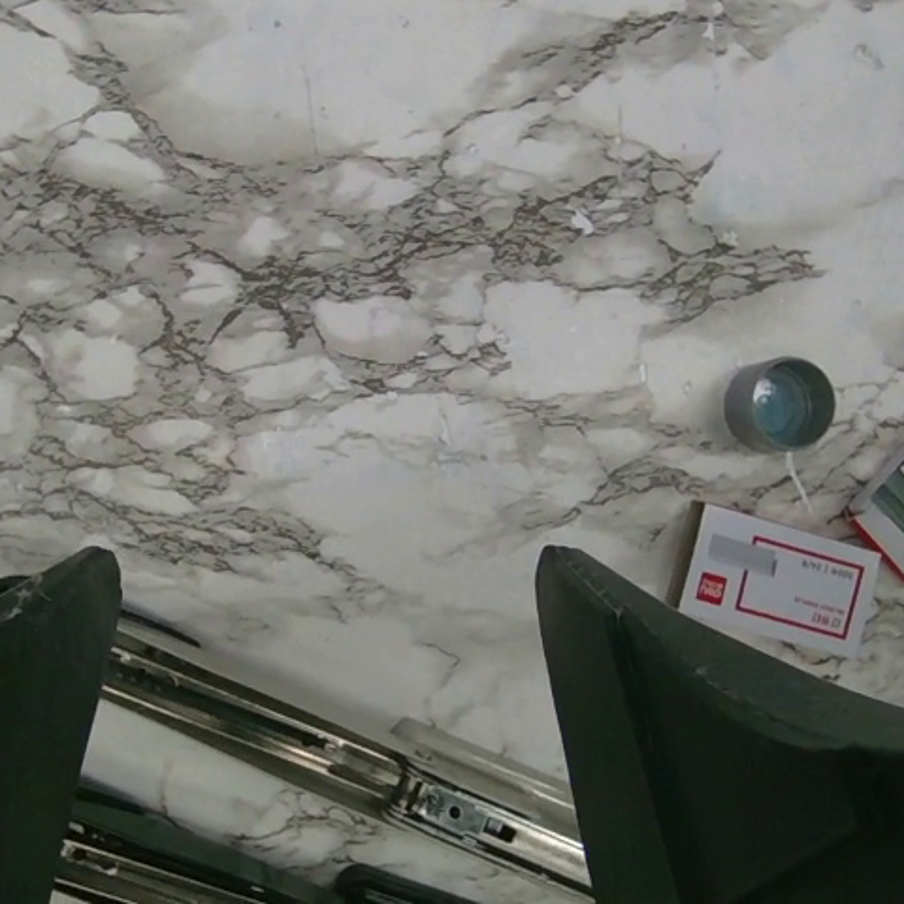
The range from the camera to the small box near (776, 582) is 28.1 centimetres.
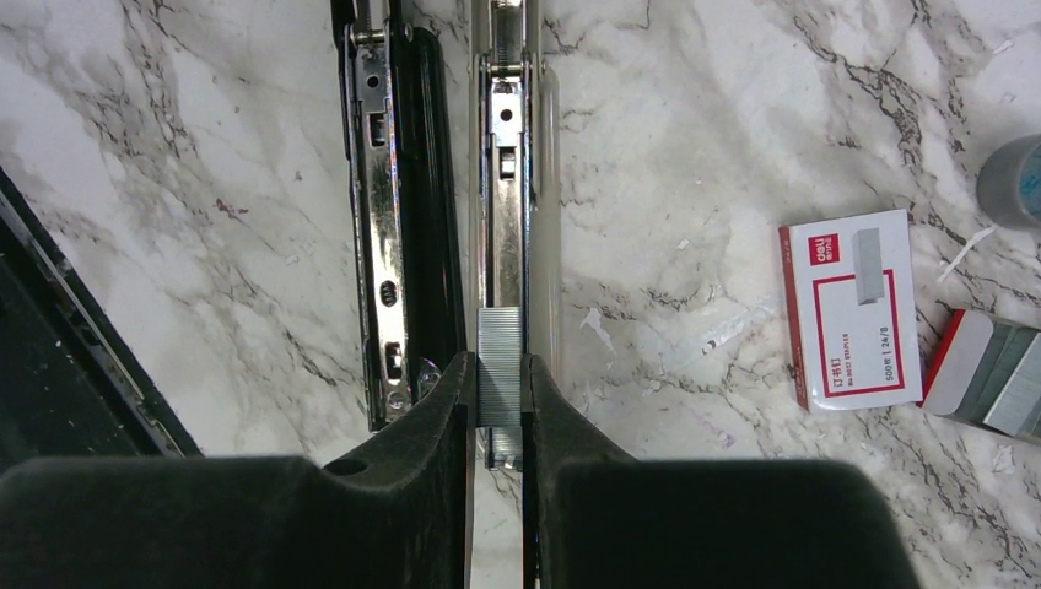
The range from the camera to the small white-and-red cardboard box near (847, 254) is 18.3 centimetres.
